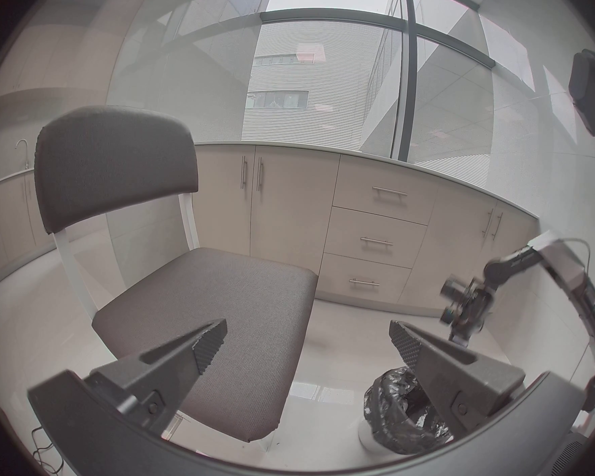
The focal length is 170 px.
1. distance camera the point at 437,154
897mm.
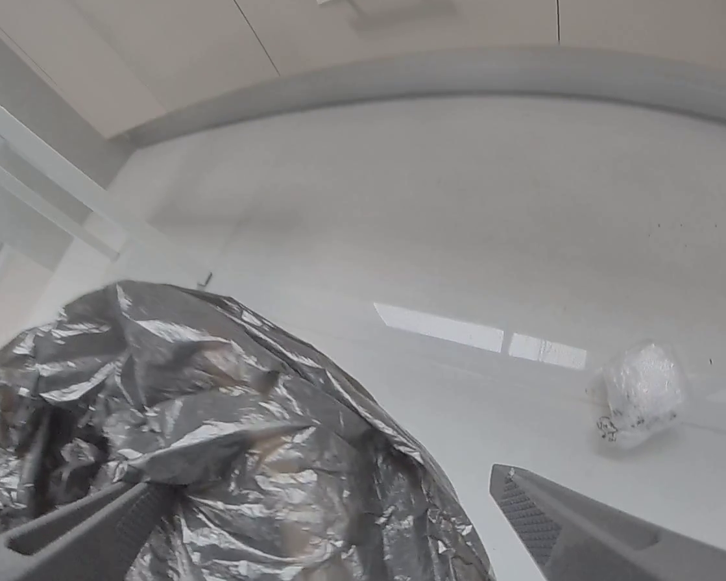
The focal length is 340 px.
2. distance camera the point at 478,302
350mm.
